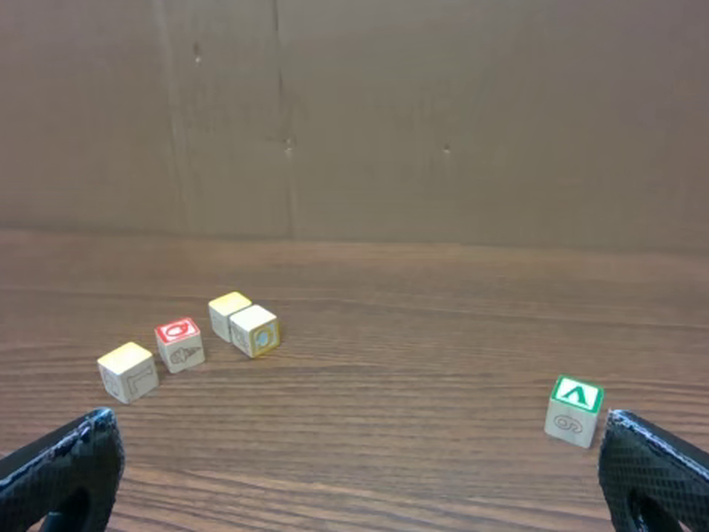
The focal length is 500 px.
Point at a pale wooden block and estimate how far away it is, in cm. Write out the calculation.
Location: (129, 373)
Edges: (104, 385), (153, 360)
Size in pixels = sqrt((153 - 104)**2 + (385 - 360)**2) = 55 px
Physical size ~ 4.1 cm
Depth = focal length * physical size / size in pixels = 500 * 4.1 / 55 = 37.3 cm
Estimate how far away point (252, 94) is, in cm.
58.8
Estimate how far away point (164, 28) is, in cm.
57.2
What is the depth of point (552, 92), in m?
0.536
